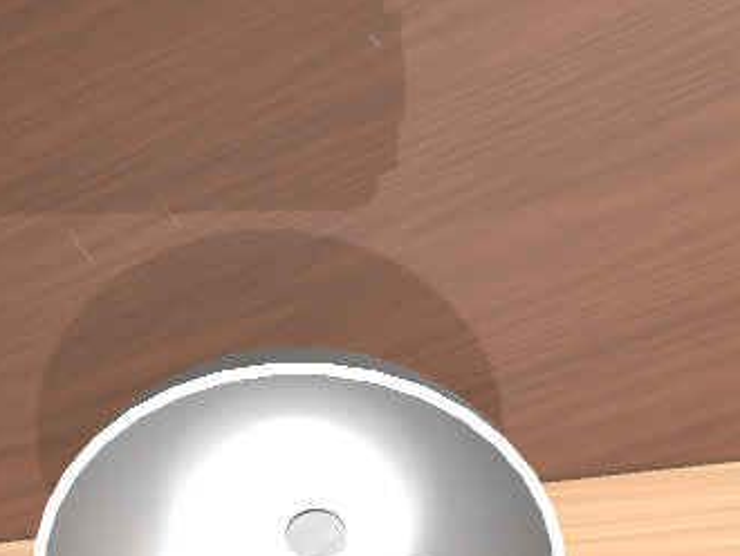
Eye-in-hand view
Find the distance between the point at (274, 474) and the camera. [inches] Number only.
10.4
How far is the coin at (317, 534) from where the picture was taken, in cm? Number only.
27.2
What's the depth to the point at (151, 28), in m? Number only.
0.218
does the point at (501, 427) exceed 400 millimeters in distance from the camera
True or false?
False.
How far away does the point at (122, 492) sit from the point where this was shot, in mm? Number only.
245
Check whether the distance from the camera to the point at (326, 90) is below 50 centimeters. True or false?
True.
